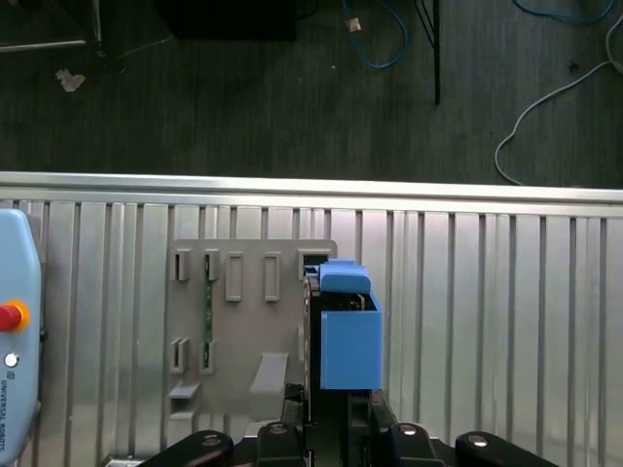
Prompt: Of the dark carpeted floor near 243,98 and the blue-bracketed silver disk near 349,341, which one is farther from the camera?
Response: The dark carpeted floor

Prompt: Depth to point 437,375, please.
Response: 0.49m

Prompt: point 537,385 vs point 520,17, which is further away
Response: Point 520,17

